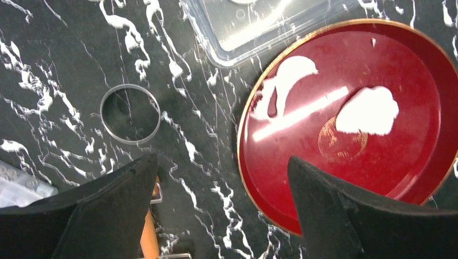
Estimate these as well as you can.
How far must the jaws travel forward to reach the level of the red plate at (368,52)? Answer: Around 18.4 centimeters.
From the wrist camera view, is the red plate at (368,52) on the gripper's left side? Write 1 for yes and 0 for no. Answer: 0
